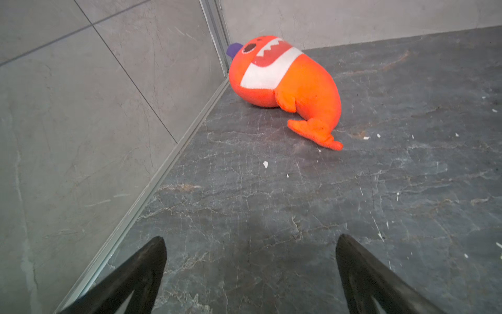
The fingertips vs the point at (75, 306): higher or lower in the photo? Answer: higher
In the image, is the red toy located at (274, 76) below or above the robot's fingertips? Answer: above
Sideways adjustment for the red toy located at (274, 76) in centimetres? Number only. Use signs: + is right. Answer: 3.6
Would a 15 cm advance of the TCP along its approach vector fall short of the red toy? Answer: yes
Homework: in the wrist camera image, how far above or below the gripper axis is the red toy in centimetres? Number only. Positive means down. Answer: -6.2
